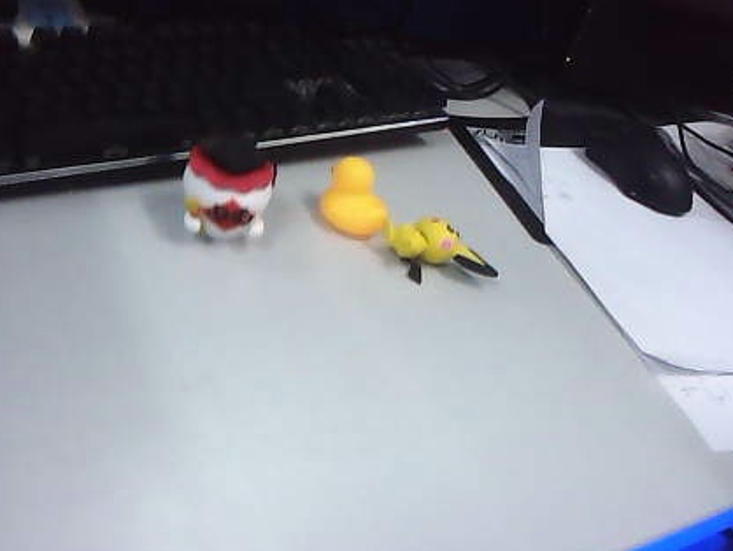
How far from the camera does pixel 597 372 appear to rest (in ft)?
1.599

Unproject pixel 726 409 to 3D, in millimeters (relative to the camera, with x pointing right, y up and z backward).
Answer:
(220, -82, -495)

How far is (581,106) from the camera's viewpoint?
807 mm

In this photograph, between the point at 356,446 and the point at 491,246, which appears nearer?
the point at 356,446

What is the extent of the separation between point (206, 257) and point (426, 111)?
10.31 inches

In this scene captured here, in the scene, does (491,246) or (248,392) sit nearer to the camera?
(248,392)

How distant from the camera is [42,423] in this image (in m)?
0.344

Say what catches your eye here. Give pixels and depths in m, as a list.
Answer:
- white table (218, 429): 0.369 m
- black mouse (640, 165): 0.703 m

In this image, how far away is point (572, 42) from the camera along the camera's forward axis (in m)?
0.758

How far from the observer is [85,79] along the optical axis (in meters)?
0.513

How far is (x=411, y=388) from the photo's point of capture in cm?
42.8

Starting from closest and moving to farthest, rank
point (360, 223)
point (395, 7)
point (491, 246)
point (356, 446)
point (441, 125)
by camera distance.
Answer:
point (356, 446) → point (360, 223) → point (491, 246) → point (441, 125) → point (395, 7)

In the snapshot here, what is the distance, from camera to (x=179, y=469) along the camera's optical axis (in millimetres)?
345

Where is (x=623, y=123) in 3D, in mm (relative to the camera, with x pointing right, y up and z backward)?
(254, 151, -791)

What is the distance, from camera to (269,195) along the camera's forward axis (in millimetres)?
471

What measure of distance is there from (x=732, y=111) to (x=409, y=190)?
46.4cm

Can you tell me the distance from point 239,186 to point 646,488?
0.272 meters

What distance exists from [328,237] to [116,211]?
0.134 metres
